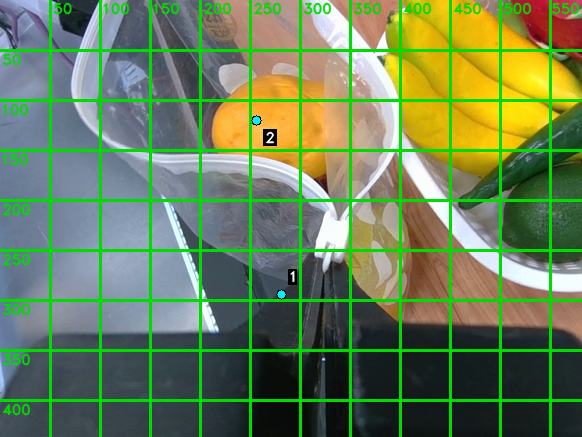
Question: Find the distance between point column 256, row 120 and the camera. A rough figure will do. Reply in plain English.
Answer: Depth: 23 centimeters.

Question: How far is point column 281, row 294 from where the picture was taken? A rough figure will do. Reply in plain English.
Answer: Close to 10 centimeters.

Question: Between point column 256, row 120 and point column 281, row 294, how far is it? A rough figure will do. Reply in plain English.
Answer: Best guess: 15 centimeters.

